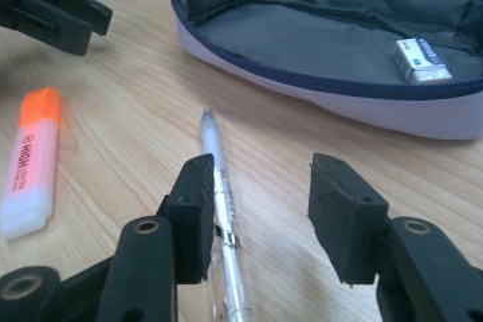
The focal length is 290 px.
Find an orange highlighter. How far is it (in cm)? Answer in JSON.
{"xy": [26, 205], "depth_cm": 15.1}
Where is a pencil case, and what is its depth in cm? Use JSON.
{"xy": [309, 47], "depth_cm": 21.3}
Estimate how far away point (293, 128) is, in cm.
17.6
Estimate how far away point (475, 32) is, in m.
0.19
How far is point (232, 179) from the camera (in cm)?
16.0
